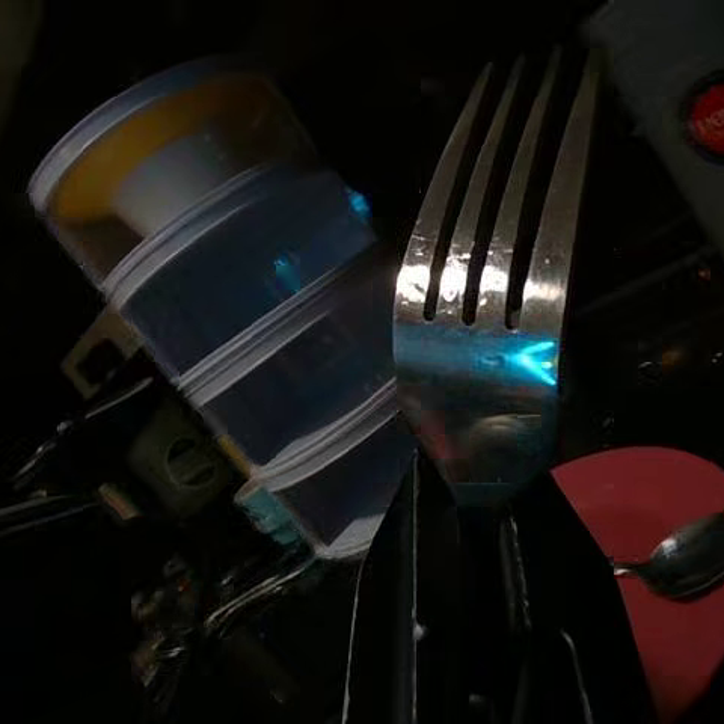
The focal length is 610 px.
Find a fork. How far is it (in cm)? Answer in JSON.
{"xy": [487, 303], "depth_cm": 8.1}
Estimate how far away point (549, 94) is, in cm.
9.7
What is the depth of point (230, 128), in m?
0.486
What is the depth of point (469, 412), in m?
0.079
